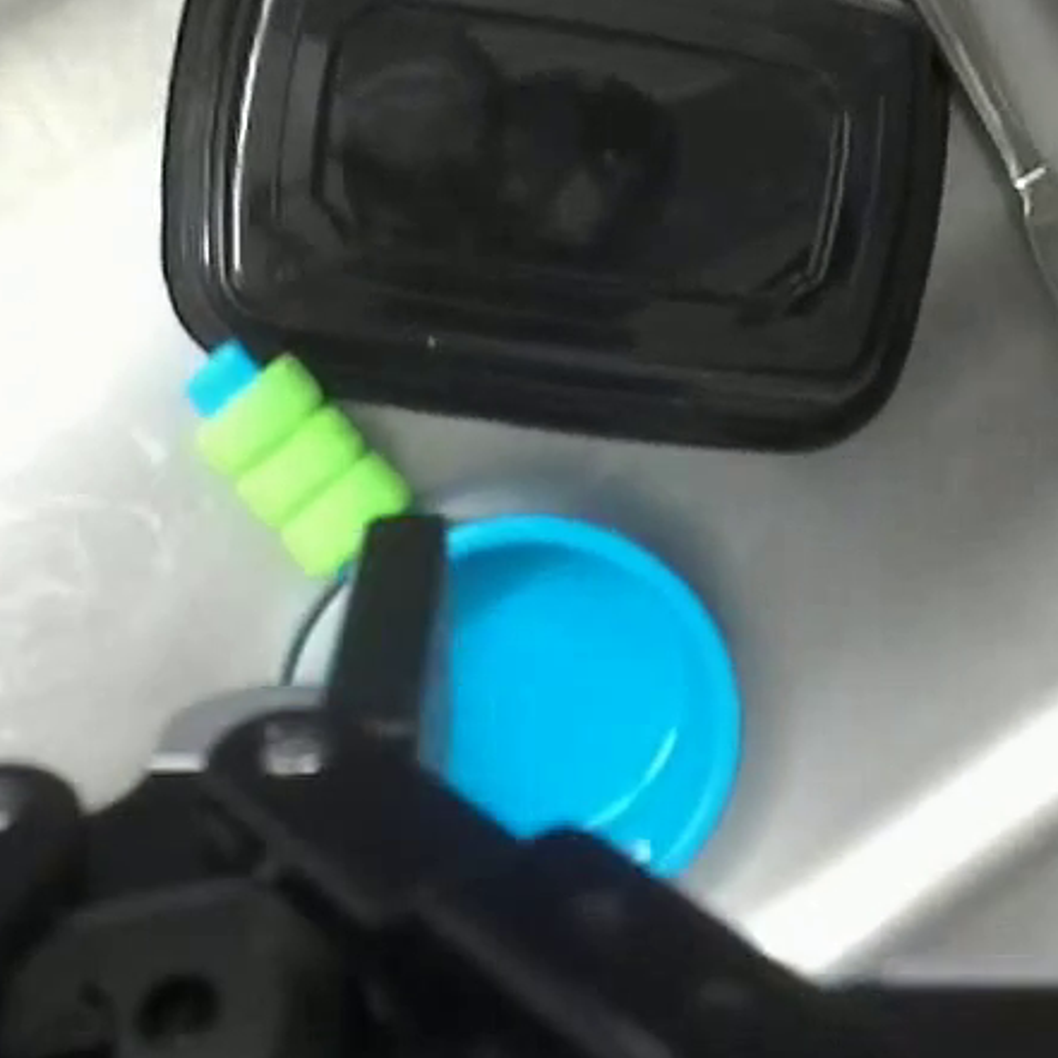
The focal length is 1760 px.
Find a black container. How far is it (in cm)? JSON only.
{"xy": [552, 145], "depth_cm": 45.7}
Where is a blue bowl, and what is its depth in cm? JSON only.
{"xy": [586, 682], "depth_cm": 52.6}
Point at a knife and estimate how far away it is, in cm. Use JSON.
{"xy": [1025, 195], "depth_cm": 52.0}
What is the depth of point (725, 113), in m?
0.461
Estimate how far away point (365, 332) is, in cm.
46.2
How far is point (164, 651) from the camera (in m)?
0.509
